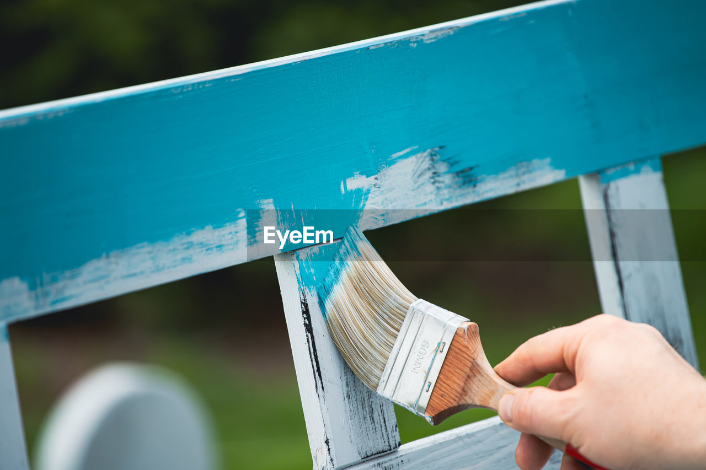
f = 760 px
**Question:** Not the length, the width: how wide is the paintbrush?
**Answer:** approximately 5.3 cm

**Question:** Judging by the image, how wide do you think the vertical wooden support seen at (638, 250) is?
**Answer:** approximately 5.3 cm

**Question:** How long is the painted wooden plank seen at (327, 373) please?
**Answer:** approximately 11.5 cm

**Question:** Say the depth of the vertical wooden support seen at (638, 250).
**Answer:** approximately 49.1 cm

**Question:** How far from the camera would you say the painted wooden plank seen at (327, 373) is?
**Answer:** approximately 40.2 cm

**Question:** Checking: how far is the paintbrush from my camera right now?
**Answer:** approximately 38.3 cm

